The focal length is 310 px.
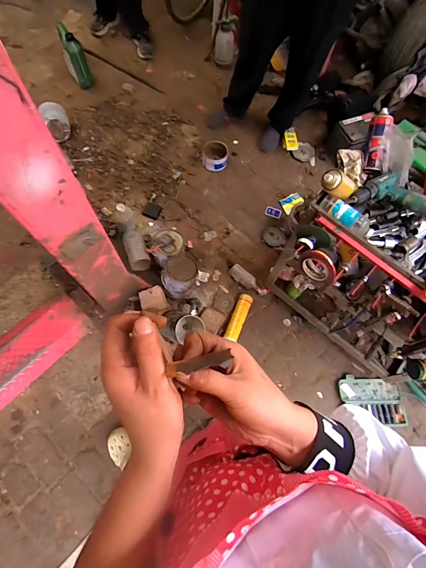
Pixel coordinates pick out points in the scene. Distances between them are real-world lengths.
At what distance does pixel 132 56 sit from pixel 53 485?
2.544 metres

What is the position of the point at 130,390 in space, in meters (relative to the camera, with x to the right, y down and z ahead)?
(-0.067, 0.086, 0.252)

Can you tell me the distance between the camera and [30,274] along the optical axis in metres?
1.571

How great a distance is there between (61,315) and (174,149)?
1.161 m

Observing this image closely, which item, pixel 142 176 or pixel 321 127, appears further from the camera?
pixel 321 127

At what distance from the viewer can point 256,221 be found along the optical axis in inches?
69.49

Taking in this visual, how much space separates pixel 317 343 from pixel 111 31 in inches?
97.46

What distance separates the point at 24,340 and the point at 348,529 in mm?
1544

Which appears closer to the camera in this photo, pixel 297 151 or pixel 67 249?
pixel 67 249

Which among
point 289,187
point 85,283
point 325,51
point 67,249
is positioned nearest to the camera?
point 67,249

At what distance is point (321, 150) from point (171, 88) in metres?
1.072

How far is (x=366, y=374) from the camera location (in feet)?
4.805

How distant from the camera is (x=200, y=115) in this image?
6.461 ft

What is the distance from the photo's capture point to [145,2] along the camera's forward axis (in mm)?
2011

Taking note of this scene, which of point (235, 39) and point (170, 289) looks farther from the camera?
point (235, 39)

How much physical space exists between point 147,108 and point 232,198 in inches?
33.90

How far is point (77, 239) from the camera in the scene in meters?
0.971

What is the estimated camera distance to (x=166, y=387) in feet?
0.839

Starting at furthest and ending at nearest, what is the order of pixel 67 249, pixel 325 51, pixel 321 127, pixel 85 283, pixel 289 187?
pixel 321 127 → pixel 289 187 → pixel 325 51 → pixel 85 283 → pixel 67 249

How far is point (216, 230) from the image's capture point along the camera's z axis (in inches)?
67.76

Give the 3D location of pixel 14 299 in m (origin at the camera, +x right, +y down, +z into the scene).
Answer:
(-0.979, 0.078, 1.534)

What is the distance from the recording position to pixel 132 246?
1.525m

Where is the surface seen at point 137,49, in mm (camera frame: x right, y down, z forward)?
(-520, -1611, 2136)
